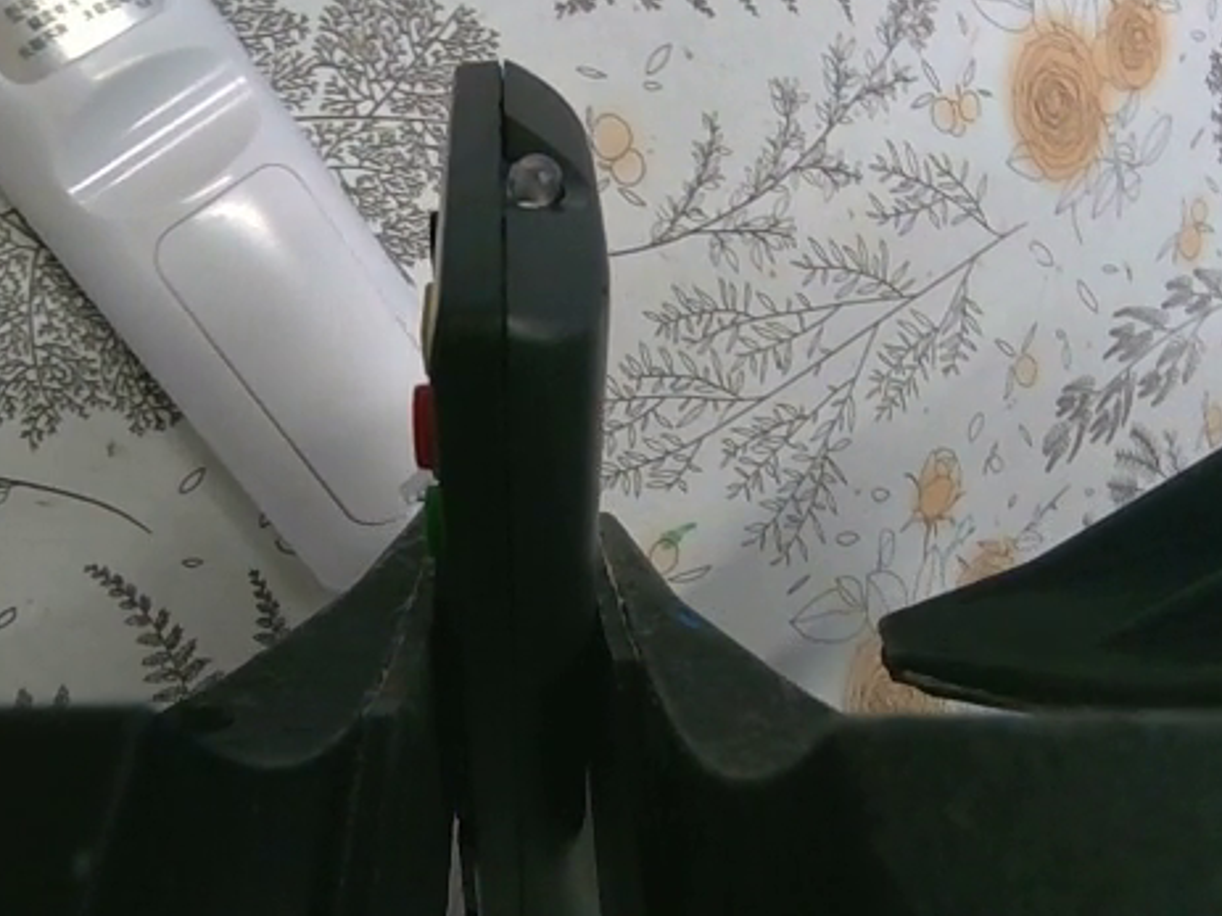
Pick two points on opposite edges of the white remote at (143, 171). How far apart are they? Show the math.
Real size ≈ 4.2 cm
Opposite edges: (51, 247), (258, 78)
Size in the image = √((258 − 51)² + (247 − 78)²) = 267 px
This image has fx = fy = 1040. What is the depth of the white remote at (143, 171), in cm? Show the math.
Depth = focal length × real size / size in the image = 1040 × 4.2 / 267 = 16.4 cm
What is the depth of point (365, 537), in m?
0.18
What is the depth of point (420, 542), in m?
0.13
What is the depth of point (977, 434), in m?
0.28
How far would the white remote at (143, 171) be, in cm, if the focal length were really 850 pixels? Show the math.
Depth = focal length × real size / size in the image = 850 × 4.2 / 267 = 13.4 cm
